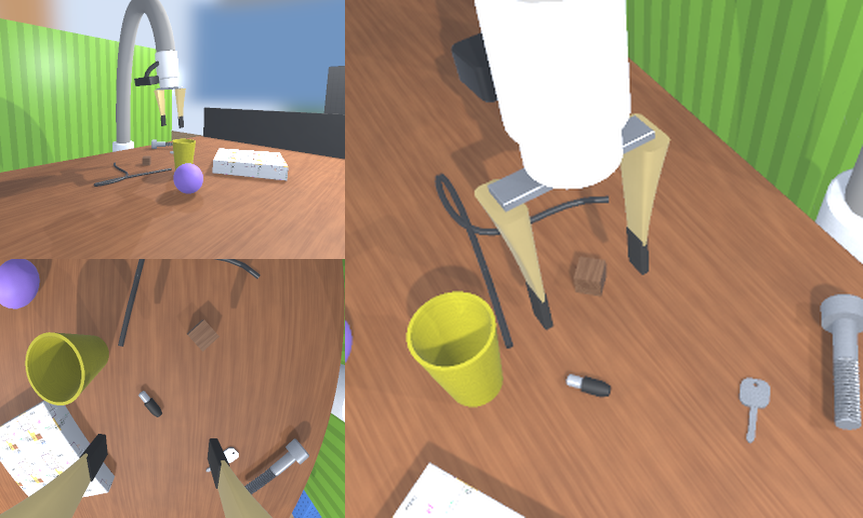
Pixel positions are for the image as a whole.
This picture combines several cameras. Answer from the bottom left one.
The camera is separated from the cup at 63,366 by 22 centimetres.
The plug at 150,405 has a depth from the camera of 25 centimetres.
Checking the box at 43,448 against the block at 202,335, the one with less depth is the block.
